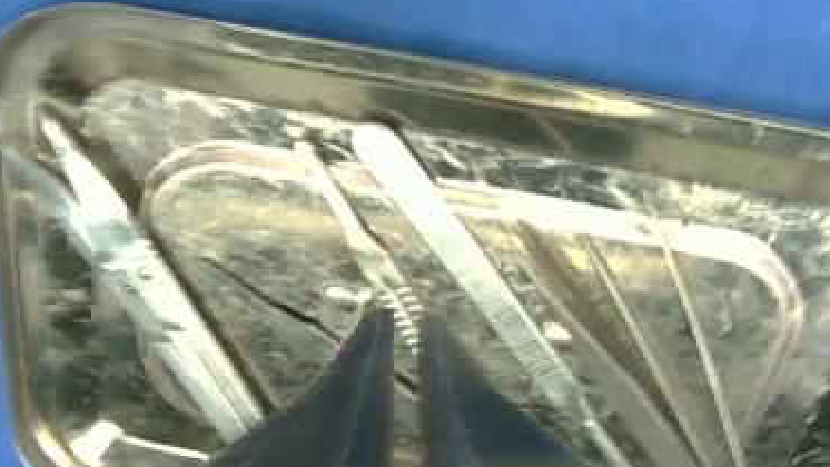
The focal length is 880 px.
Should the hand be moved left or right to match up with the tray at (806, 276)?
right
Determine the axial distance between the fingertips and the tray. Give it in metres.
0.047 m
